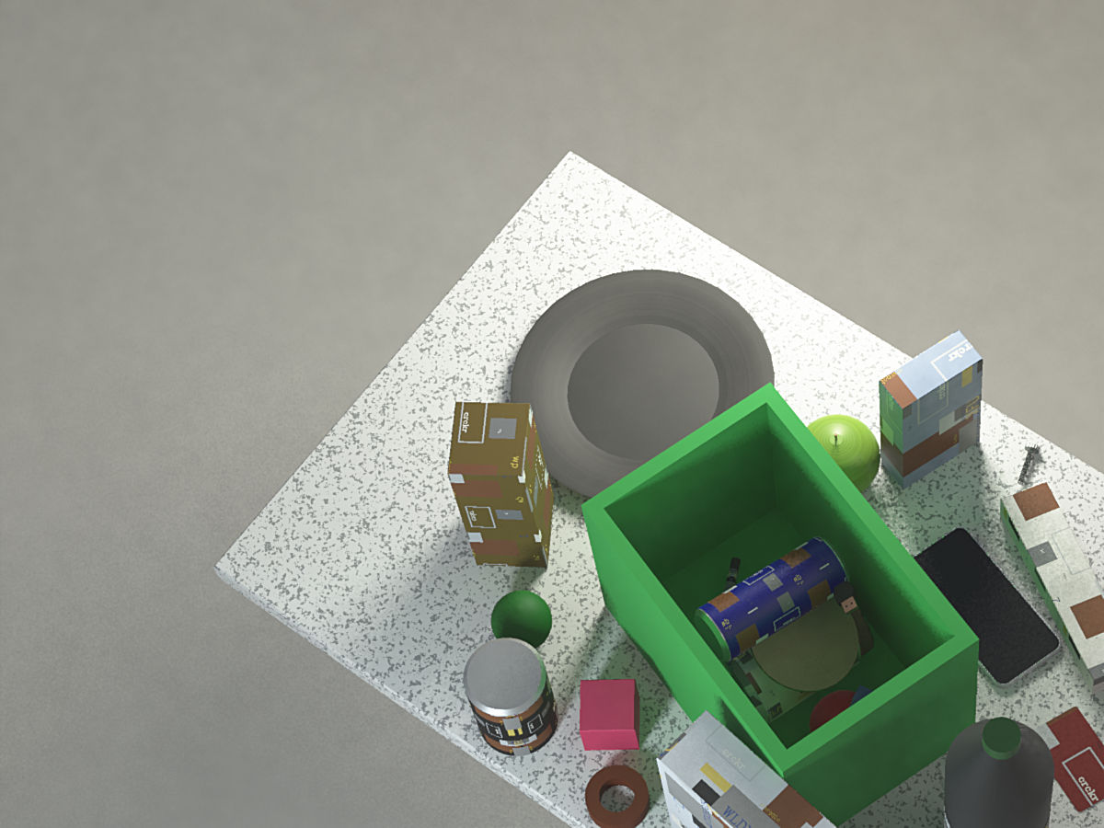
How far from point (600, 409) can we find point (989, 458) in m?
0.372

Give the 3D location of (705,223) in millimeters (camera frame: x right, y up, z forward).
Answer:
(196, 244, 3865)

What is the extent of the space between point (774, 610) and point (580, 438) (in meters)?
0.348

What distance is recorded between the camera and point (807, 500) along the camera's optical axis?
2.705 m

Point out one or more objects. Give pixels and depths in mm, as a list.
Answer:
- box [501, 484]: 2666 mm

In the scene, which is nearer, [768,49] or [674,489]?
[674,489]

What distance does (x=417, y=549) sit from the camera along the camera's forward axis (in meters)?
2.847

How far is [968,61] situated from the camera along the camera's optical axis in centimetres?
393.1

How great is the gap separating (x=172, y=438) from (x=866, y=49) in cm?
103.7

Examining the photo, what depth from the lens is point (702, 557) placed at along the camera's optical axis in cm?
280.9

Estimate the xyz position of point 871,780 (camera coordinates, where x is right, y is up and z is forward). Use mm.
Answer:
(279, -320, 2634)

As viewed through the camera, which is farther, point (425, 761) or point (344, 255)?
point (344, 255)

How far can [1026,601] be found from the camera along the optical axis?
108.19 inches

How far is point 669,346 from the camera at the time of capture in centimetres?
291.1

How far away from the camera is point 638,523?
8.755 feet

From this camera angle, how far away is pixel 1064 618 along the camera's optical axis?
2708 millimetres

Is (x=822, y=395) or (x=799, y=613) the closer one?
(x=799, y=613)

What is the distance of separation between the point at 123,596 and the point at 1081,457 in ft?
3.882
